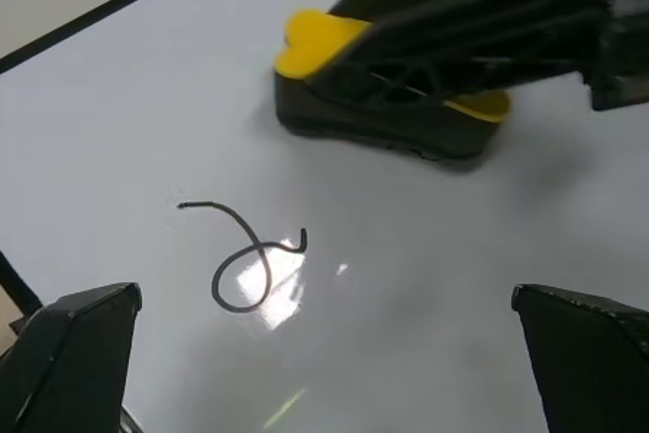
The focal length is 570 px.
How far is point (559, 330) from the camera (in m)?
0.091
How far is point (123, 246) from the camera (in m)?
0.169
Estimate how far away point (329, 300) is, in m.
0.170
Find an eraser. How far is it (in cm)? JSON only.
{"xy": [317, 41], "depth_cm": 16.7}
